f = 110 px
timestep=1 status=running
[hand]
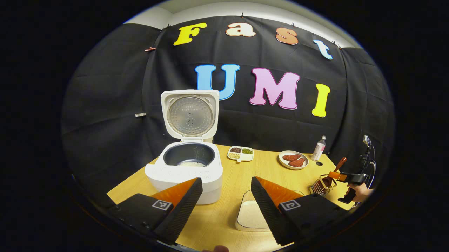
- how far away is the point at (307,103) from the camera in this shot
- ~0.649m.
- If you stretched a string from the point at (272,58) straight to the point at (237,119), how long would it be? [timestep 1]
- ~0.595m.
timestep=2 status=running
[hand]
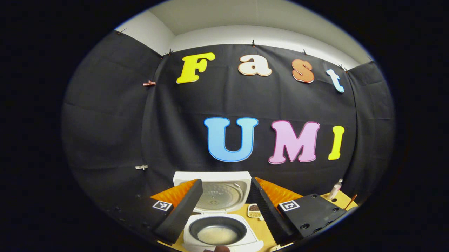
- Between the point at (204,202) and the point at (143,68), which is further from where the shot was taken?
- The point at (143,68).
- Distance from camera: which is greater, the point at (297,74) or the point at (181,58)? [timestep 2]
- The point at (181,58).
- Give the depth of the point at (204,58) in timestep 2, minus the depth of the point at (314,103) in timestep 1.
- 0.114m.
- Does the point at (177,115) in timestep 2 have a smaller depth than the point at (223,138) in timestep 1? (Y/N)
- Y.
